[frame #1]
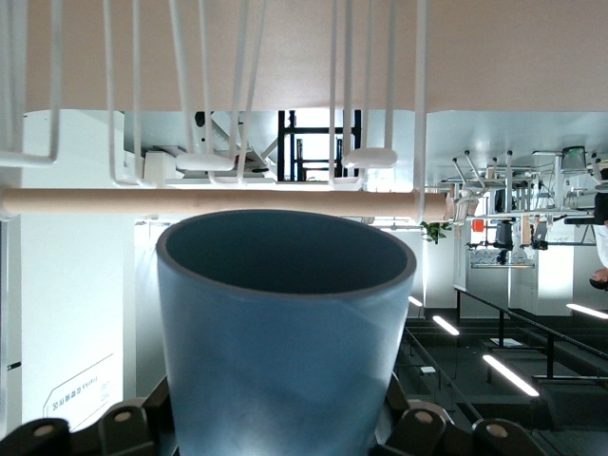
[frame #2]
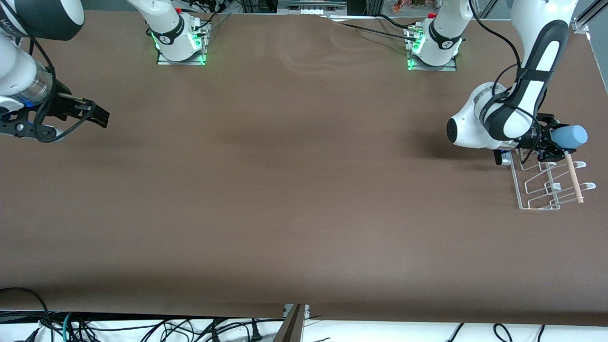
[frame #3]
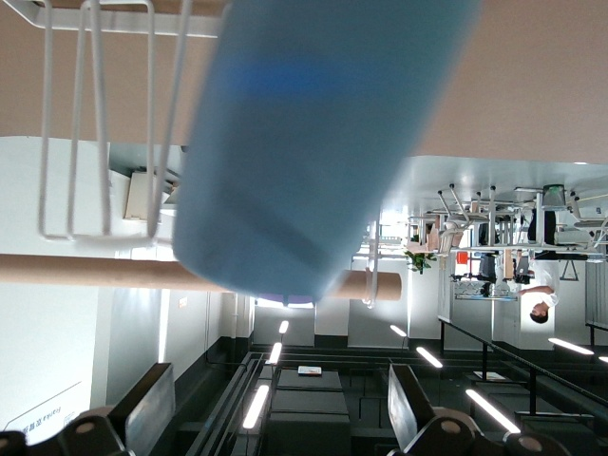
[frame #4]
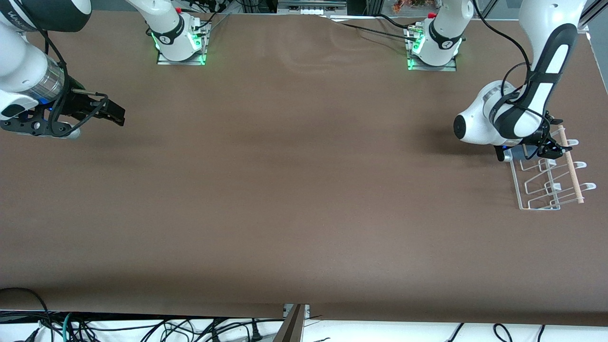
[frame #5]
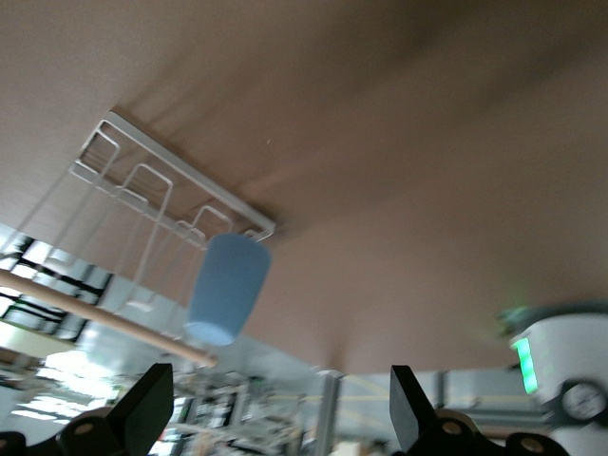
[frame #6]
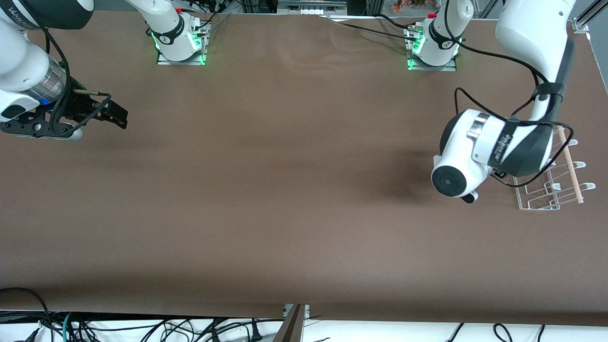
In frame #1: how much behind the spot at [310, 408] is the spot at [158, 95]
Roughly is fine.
40 cm

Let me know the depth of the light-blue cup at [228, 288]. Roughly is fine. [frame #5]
38 cm

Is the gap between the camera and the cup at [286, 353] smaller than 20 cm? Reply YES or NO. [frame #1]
YES

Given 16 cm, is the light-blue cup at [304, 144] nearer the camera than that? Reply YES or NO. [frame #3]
YES

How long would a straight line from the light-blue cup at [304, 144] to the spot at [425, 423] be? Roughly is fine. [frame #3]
9 cm

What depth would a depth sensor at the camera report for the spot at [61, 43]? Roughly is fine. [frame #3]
28 cm

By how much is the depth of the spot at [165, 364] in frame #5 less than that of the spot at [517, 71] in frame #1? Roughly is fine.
28 cm

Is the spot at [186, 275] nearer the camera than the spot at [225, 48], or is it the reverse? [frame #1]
the spot at [186, 275]

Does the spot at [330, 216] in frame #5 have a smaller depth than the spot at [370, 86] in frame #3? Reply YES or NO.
NO

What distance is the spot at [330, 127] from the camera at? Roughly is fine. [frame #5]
33 cm

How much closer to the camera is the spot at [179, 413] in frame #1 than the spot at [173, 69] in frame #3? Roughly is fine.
18 cm

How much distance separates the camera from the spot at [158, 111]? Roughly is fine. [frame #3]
41 cm

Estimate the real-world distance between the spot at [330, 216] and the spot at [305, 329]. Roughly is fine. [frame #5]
42 cm

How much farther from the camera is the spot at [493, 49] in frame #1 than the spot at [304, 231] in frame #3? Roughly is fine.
26 cm

